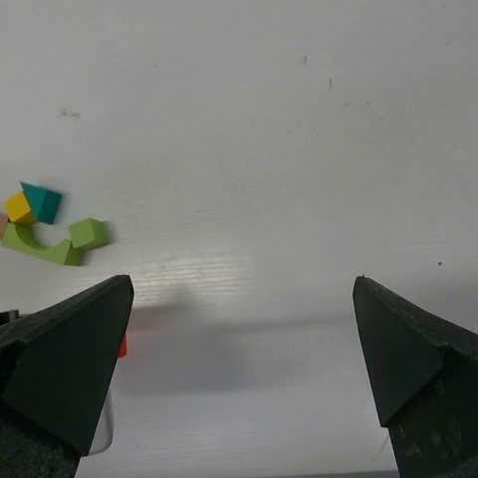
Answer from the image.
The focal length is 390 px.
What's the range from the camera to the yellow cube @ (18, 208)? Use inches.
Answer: 15.5 inches
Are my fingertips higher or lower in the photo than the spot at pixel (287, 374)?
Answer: higher
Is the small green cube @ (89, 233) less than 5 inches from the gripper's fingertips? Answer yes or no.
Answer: no
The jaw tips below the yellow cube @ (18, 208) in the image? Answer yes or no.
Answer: yes
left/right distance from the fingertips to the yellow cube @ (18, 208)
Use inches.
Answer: left 9.3 inches
